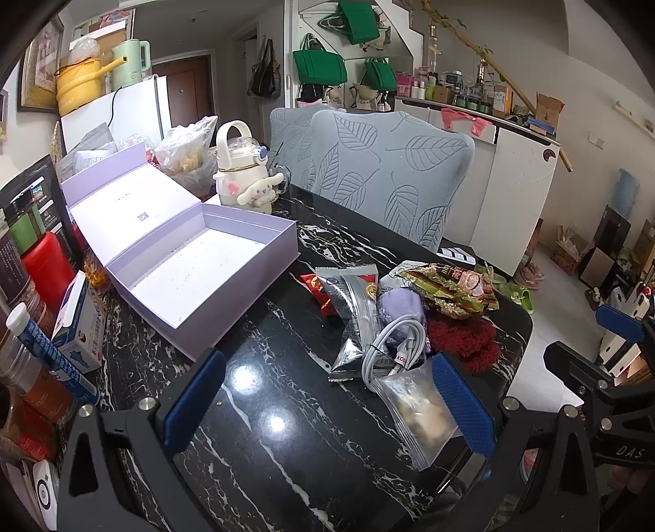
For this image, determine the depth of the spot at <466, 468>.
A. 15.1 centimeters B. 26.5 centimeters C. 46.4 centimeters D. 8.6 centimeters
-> A.
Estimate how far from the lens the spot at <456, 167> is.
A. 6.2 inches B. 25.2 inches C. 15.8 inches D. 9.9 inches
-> C.
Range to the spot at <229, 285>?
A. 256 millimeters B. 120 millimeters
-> A.
